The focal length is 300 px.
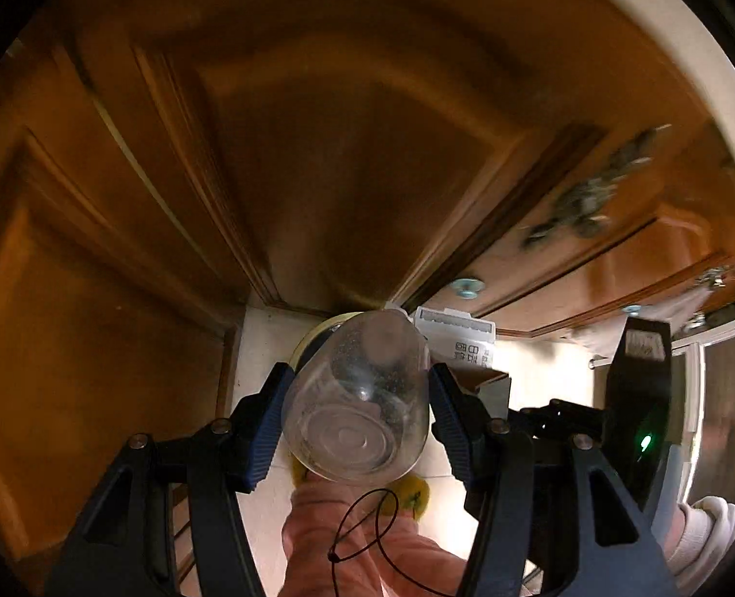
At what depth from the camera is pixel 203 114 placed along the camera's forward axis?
0.440ft

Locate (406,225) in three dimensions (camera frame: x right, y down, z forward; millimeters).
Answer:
(34, -63, 254)

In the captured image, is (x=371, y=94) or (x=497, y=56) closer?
(x=497, y=56)

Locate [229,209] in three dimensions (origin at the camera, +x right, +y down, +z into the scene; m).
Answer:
(-0.129, -0.082, 0.249)

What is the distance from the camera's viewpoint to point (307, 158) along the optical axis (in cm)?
18.0

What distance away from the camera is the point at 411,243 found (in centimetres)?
28.5

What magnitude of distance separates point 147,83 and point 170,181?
101 mm

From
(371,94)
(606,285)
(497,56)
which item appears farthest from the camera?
(606,285)

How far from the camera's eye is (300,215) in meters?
0.258

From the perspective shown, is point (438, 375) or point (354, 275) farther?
point (354, 275)

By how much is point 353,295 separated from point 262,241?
0.206 m

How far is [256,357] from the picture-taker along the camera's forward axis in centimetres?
68.6

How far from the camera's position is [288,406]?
100 mm

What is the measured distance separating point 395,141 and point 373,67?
0.053 meters

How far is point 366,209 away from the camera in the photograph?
23.7 cm

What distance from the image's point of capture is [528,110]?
0.113m

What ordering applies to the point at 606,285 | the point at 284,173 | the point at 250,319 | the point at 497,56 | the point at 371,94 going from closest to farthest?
the point at 497,56
the point at 371,94
the point at 284,173
the point at 606,285
the point at 250,319

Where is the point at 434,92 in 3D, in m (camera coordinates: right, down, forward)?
(0.033, -0.099, 0.116)

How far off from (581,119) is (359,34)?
0.118m

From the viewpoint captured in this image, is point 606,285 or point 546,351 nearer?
point 606,285

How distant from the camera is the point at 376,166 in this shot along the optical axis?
0.183 metres

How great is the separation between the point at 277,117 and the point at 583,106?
16.7cm
